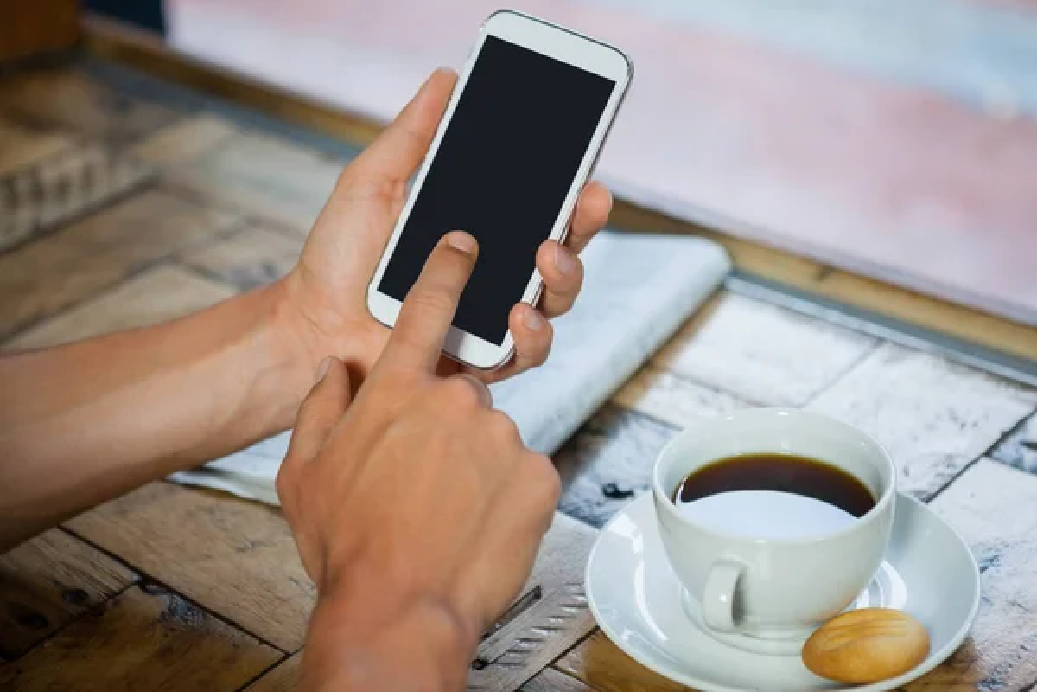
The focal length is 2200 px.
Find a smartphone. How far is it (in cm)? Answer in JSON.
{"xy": [503, 173], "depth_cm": 90.4}
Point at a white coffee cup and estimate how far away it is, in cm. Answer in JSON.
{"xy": [773, 566], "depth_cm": 78.6}
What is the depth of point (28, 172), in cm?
128.2
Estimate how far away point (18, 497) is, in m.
0.912
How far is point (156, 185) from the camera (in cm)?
126.2
